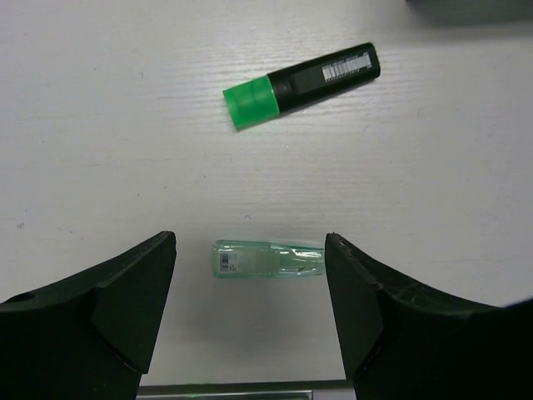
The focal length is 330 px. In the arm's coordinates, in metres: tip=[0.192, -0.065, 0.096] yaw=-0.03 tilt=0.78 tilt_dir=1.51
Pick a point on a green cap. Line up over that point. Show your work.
Green cap: at (251, 100)
Going straight down, the gripper lands at: (251, 213)
Offset right in the image ~ 0.001 m
Offset up in the image ~ 0.077 m
Image right, in the arm's axes = (cos(yaw), sin(yaw)) = (cos(-0.03), sin(-0.03)) = (1.000, -0.030)
Image up, in the arm's axes = (-sin(yaw), cos(yaw)) = (0.030, 1.000)
Move = offset right * image right + offset up * image up = 0.001 * (1.000, -0.030) + 0.077 * (0.030, 1.000) = (0.003, 0.077) m
Target = tip + move = (0.192, -0.065) + (0.003, 0.077) = (0.195, 0.012) m
Distance to move = sqrt(0.003**2 + 0.077**2) = 0.077 m
Lined up before moving (within 0.02 m)? 0.077 >= 0.02, so no
